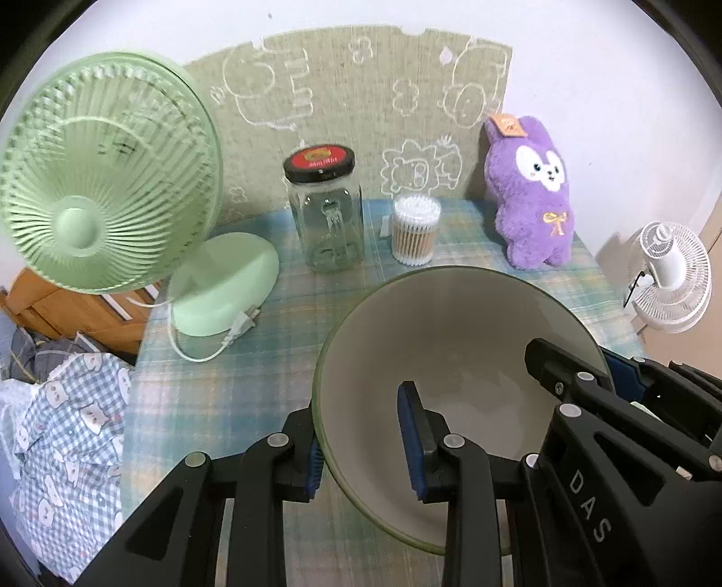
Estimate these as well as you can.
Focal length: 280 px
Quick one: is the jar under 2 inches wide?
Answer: No
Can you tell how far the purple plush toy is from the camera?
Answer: Approx. 10.7 inches
